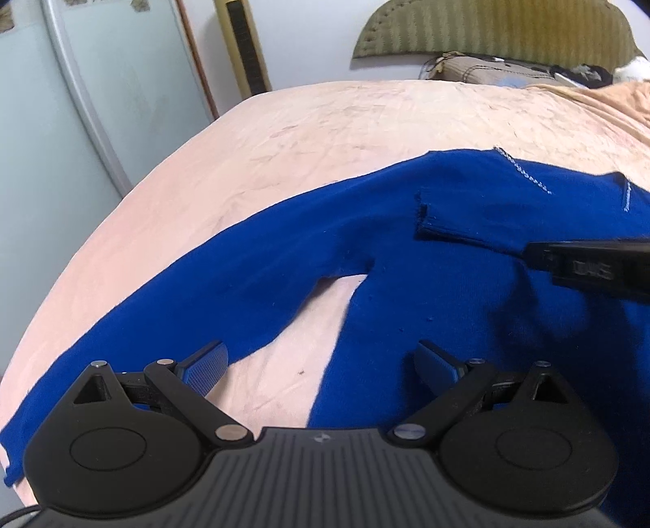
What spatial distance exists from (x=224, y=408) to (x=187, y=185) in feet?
0.95

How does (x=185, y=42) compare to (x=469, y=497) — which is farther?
(x=185, y=42)

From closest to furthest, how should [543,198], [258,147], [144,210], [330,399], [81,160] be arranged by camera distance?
[330,399] < [543,198] < [144,210] < [258,147] < [81,160]

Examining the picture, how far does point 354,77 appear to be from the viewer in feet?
4.03

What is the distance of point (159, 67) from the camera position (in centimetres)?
92.9

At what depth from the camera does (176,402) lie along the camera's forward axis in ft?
0.22

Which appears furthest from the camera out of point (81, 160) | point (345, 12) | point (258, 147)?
point (345, 12)

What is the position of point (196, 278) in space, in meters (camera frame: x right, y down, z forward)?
(-0.094, 0.009, 0.217)

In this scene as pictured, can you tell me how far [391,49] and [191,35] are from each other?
3.191 ft

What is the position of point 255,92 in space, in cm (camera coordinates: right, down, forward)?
(-26.9, -72.3, 109.3)

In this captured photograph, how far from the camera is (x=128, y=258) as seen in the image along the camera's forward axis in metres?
0.26

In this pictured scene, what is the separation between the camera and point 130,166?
851 millimetres

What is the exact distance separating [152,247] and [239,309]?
0.14 meters

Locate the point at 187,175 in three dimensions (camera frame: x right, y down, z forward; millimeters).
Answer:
(-178, -122, 366)

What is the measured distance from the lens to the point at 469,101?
1.396 ft

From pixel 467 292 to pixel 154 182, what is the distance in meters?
0.41

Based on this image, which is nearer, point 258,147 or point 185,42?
point 258,147

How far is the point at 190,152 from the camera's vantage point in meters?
0.43

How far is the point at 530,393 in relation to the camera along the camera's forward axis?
0.07 metres

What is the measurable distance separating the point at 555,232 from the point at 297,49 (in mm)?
1407

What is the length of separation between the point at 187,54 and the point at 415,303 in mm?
1582

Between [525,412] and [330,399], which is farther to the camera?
[330,399]

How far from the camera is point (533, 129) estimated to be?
1.073 ft
